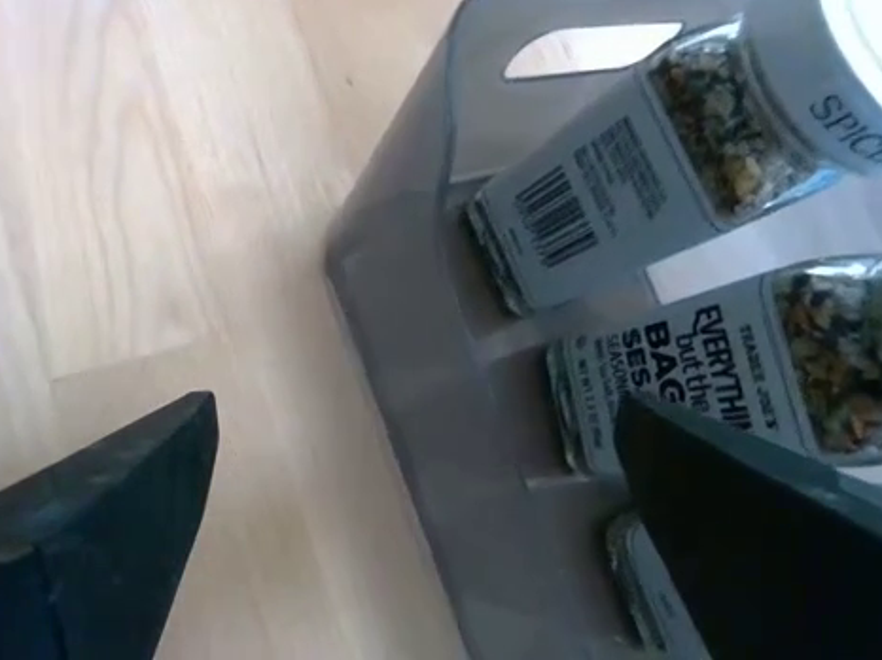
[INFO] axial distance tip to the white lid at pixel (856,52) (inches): 0.6
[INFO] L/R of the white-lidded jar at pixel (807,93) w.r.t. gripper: right
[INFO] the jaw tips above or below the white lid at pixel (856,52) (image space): below
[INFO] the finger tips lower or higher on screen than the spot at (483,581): higher
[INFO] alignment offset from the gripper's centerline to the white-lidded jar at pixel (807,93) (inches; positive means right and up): (2.6, 2.2)
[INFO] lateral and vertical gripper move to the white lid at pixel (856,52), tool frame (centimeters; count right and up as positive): (7.1, 6.2)
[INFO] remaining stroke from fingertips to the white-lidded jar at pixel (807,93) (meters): 0.017
